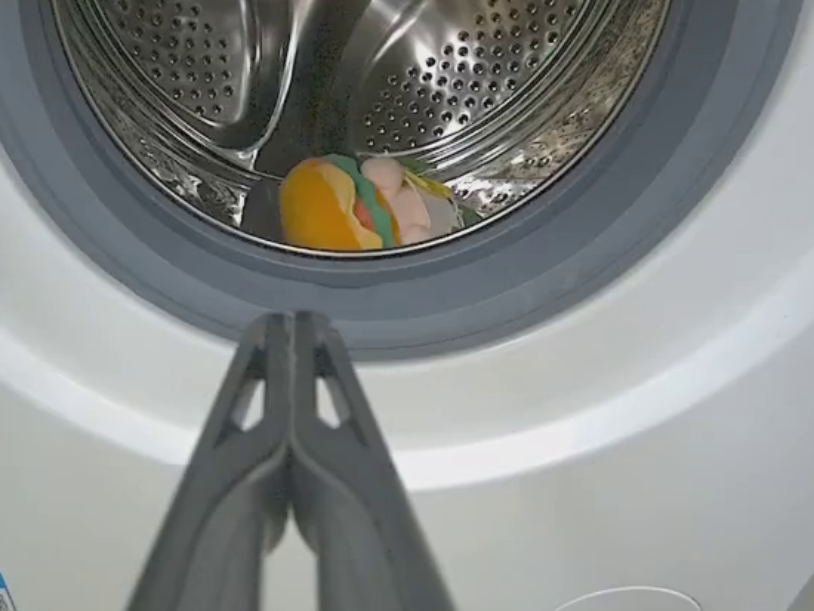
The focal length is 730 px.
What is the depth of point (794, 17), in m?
0.28
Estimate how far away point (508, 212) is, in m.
0.42
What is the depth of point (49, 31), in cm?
35.0
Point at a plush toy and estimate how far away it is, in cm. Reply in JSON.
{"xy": [366, 204], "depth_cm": 53.3}
